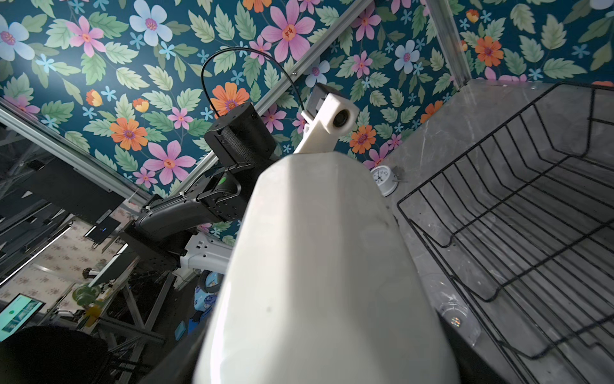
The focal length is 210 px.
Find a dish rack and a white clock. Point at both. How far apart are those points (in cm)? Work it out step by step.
Dish rack: pixel (512, 226), depth ≈ 38.2 cm
White clock: pixel (384, 178), depth ≈ 62.8 cm
Gap across the image ≈ 17.8 cm
Depth gap = 62.8 - 38.2 = 24.6 cm
Total distance = √(gap across the image² + depth gap²) = √(17.8² + 24.6²) = 30.4 cm
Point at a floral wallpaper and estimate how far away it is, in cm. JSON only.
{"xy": [531, 40], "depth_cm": 50.0}
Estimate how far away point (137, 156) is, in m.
0.643
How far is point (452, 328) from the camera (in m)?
0.086
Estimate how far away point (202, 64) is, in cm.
58.9
